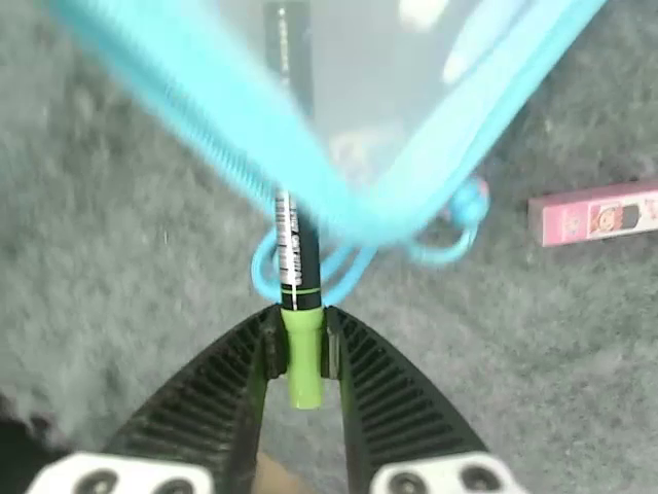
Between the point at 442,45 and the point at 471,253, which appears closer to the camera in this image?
the point at 442,45

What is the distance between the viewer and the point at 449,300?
0.207 m

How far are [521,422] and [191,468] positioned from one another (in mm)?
201

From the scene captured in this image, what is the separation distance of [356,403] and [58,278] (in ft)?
0.537

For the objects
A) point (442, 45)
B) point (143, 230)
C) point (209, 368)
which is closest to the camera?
point (209, 368)

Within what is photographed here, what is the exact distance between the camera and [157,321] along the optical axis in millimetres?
209

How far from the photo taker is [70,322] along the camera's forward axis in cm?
20.9

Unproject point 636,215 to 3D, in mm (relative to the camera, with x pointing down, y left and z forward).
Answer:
(-12, -114, 178)

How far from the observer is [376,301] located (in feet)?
0.678

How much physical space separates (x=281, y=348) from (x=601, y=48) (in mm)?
158

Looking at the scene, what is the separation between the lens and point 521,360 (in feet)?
0.717

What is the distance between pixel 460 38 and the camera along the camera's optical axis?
165 mm

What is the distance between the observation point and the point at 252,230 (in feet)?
0.636

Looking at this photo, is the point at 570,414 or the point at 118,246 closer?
the point at 118,246

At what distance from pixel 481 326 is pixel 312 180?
0.453 ft

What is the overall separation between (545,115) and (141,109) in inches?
6.06

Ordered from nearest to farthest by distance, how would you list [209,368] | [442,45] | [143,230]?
[209,368], [442,45], [143,230]

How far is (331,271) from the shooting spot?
0.200 meters

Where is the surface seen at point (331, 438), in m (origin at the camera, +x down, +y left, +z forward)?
(0.096, 0.004, 0.234)

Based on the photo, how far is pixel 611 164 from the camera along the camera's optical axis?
186mm

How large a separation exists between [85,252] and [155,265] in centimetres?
2.9

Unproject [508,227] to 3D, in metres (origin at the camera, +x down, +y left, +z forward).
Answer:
(-0.008, -0.071, 0.195)
